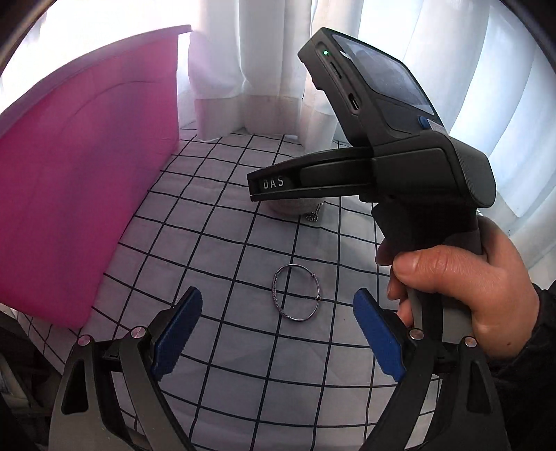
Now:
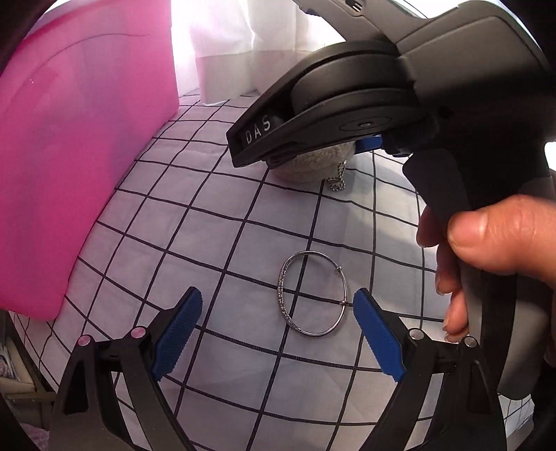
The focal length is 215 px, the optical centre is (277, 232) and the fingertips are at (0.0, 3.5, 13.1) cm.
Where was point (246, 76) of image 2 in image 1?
[237, 117]
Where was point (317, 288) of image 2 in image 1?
[299, 289]
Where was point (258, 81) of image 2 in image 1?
[247, 121]
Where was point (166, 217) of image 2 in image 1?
[184, 241]
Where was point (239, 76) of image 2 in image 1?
[232, 117]
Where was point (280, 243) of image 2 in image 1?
[272, 259]
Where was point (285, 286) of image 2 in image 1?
[277, 289]
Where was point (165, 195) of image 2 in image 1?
[180, 223]
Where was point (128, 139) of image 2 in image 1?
[142, 174]
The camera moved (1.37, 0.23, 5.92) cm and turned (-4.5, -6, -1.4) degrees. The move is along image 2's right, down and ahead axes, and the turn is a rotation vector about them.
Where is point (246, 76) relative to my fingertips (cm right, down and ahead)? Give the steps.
In image 1: (237, 117)
Lens distortion: too large to triangulate
Depth by eye ≈ 23.2 cm
Right of the camera ≈ -4.1 cm
Down from the camera ≈ -21.2 cm
From the fingertips = (right, down, depth) - fingertips = (-4.1, -21.2, 23.2) - (0.0, 3.5, 13.1) = (-4.1, -24.7, 10.1) cm
If I closed now, would that point be between the fingertips? no
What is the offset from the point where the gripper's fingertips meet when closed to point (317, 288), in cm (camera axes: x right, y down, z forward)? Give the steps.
In image 1: (299, 289)
Lens distortion: small
Corrected for the turn = (299, 289) rotated by (4.5, 6, 1.4) degrees = (320, 273)
Shift in y = 273 - 288 = -15 px
Pixels from centre = 273 - 232 = 41 px
Depth = (focal length · move down - pixels from centre · move ahead) / shift = (215 · 0.23 - 41 · 5.92) / (-15) = (49.45 - 242.72) / (-15) = -193.27 / (-15) = 12.9 cm
Right of the camera = (x - centre x) · depth / focal length = (317 - 277) · 12.9 / 215 = 2.4 cm
Down from the camera = (y - centre y) · depth / focal length = (288 - 232) · 12.9 / 215 = 3.4 cm
From the fingertips = (right, down, depth) - fingertips = (2.4, 3.4, 12.9) - (0.0, 3.5, 13.1) = (2.4, -0.1, -0.2) cm
If I closed now, would that point be between the fingertips? maybe
